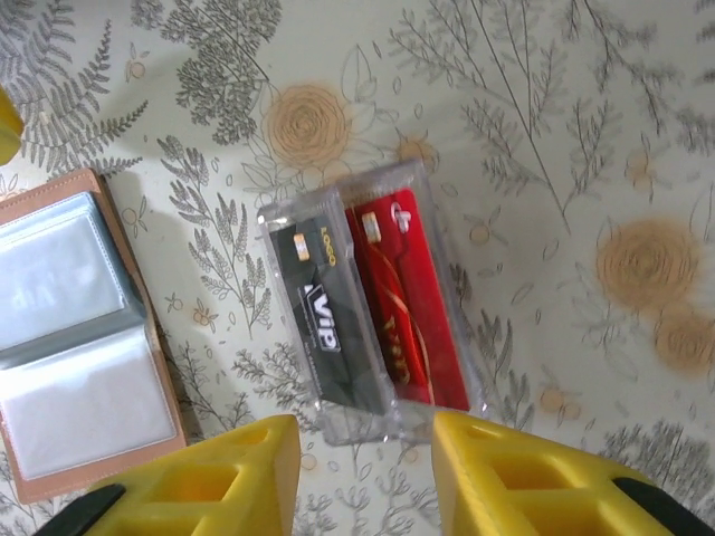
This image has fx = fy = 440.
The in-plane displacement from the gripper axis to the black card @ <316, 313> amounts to 2.0 centimeters left and 2.7 centimeters down.
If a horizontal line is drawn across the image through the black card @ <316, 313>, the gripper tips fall below it.
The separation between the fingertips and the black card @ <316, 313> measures 10.0 centimeters.
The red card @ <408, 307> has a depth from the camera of 16.7 centimeters.
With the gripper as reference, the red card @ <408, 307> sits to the right.
